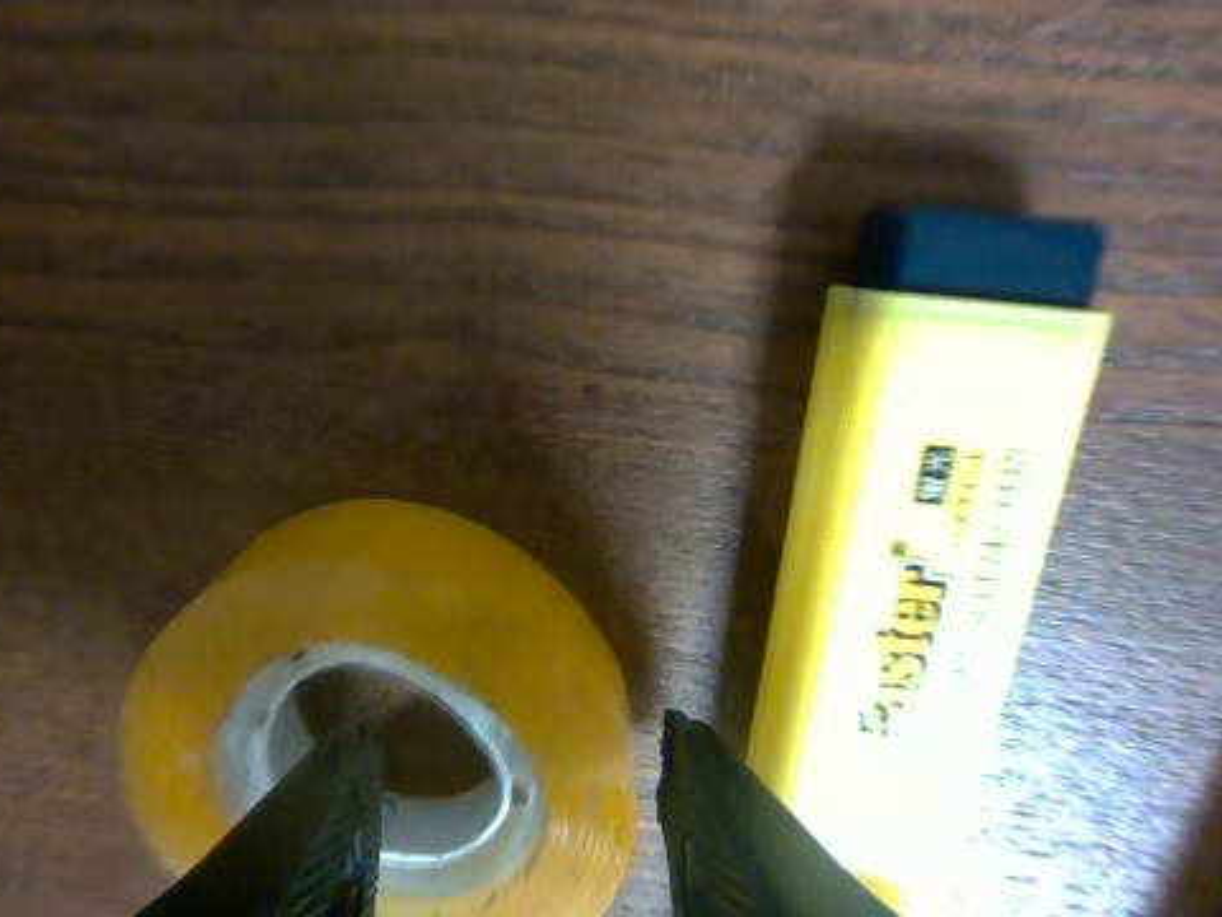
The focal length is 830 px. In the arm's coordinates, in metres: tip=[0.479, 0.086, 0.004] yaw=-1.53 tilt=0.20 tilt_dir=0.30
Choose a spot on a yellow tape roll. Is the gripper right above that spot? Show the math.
Yellow tape roll: pixel (484, 625)
Spot straight below the gripper: (522, 758)
Offset right in the picture ≈ -0.004 m
Offset up in the picture ≈ 0.019 m
Picture right, in the arm's axes = (cos(yaw), sin(yaw)) = (cos(-1.53), sin(-1.53)) = (0.041, -0.999)
Picture up, in the arm's axes = (-sin(yaw), cos(yaw)) = (0.999, 0.041)
Move = offset right × picture right + offset up × picture up = -0.004 × (0.041, -0.999) + 0.019 × (0.999, 0.041) = (0.019, 0.005) m
Goal = tip + move = (0.479, 0.086) + (0.019, 0.005) = (0.498, 0.091) m
Distance to move = √(0.019² + 0.005²) = 0.01965 m
Lined up (within 0.02 m)? 0.01965 < 0.02, so yes
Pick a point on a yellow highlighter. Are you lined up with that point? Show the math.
Yellow highlighter: pixel (927, 587)
Spot straight below the gripper: (522, 758)
Offset right in the picture ≈ 0.042 m
Offset up in the picture ≈ 0.023 m
Picture right, in the arm's axes = (cos(yaw), sin(yaw)) = (cos(-1.53), sin(-1.53)) = (0.041, -0.999)
Picture up, in the arm's axes = (-sin(yaw), cos(yaw)) = (0.999, 0.041)
Move = offset right × picture right + offset up × picture up = 0.042 × (0.041, -0.999) + 0.023 × (0.999, 0.041) = (0.025, -0.041) m
Goal = tip + move = (0.479, 0.086) + (0.025, -0.041) = (0.504, 0.045) m
Distance to move = √(0.025² + (-0.041)²) = 0.048 m
Lined up (within 0.02 m)? 0.048 ≥ 0.02, so no
